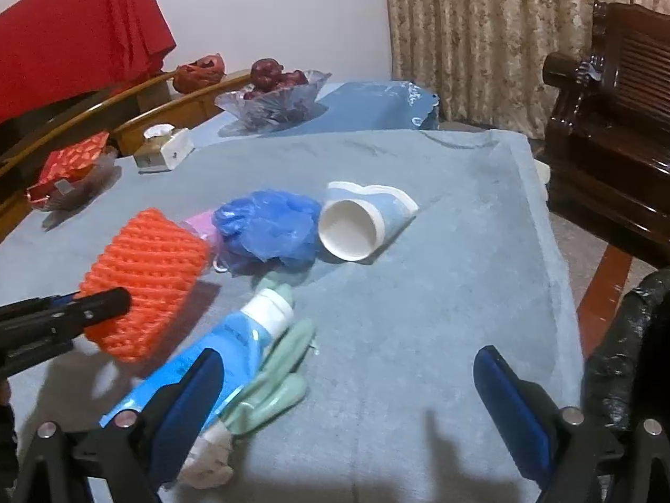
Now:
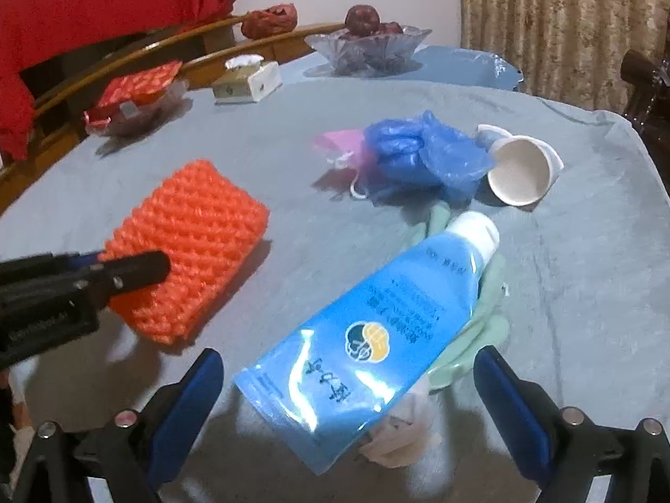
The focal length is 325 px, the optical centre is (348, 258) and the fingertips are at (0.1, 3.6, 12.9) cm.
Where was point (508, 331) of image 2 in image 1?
[305, 387]
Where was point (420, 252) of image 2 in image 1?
[222, 327]
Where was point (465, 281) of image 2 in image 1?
[249, 351]
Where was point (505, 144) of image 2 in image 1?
[329, 207]
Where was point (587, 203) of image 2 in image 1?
[444, 240]
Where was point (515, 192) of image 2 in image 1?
[351, 248]
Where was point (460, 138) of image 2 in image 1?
[299, 205]
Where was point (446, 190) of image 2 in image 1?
[280, 259]
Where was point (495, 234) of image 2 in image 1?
[285, 307]
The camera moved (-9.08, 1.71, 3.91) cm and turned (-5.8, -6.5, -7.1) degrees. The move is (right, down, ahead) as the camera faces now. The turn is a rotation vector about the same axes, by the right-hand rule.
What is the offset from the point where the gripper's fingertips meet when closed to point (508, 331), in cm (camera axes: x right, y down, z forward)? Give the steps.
Match in image 1: (305, 387)
Lens distortion: too large to triangulate
Depth by eye ≈ 14.5 cm
Right of the camera ≈ 8.0 cm
Down from the camera ≈ 3.6 cm
From the fingertips = (right, down, depth) - fingertips = (8.0, 3.6, 14.5) - (0.1, 3.6, 12.9) = (7.9, 0.0, 1.6) cm
Would closing now pinch that exact spot? no
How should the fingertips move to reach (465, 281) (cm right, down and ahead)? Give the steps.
Match in image 1: (249, 351)
Lens distortion: too large to triangulate
Depth by eye ≈ 13.6 cm
Right of the camera ≈ 5.1 cm
Down from the camera ≈ 1.0 cm
From the fingertips = (right, down, depth) - fingertips = (5.1, 1.0, 13.6) - (0.1, 3.6, 12.9) = (5.0, -2.6, 0.7) cm
Would closing now pinch that exact spot? no
